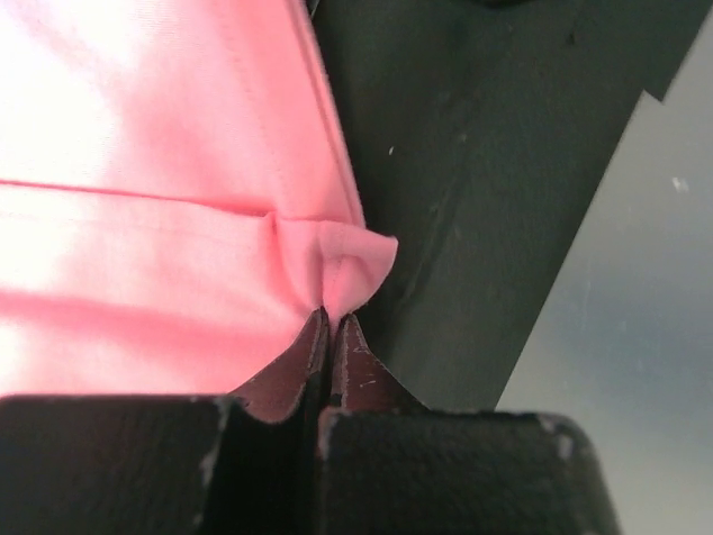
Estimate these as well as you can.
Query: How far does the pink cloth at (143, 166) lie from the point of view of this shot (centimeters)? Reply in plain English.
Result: The pink cloth at (143, 166) is at a depth of 13.9 centimeters.
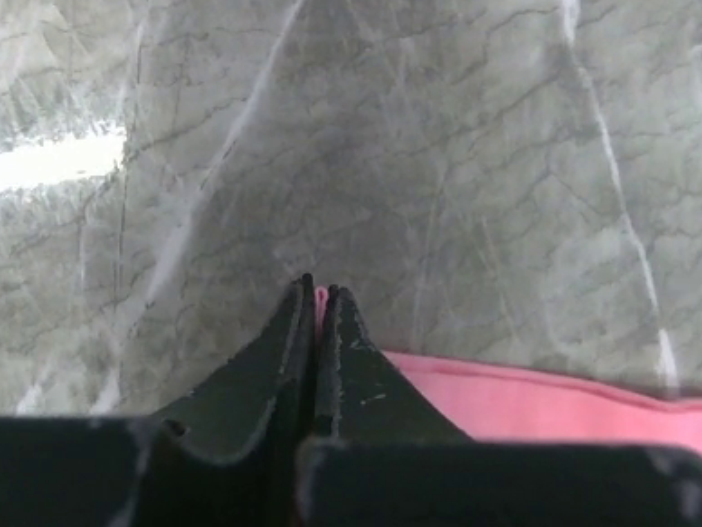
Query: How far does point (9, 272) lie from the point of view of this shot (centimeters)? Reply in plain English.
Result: Point (9, 272) is at a depth of 14.6 centimeters.
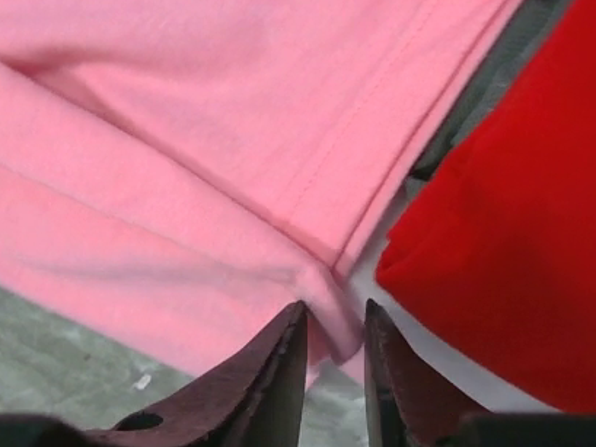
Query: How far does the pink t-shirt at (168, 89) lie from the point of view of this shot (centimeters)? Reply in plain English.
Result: The pink t-shirt at (168, 89) is at a depth of 18.4 centimeters.
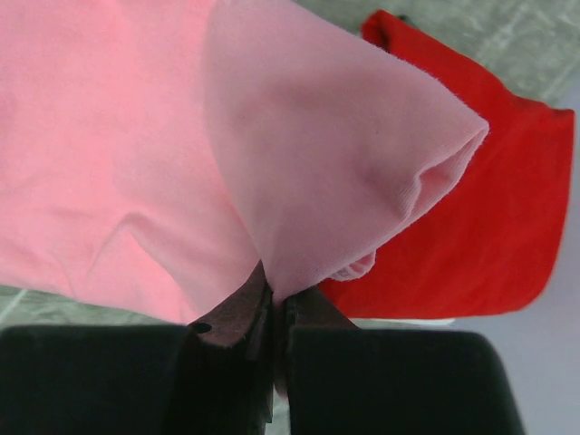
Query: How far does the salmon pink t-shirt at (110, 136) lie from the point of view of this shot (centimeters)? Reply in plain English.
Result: The salmon pink t-shirt at (110, 136) is at a depth of 18.8 centimeters.
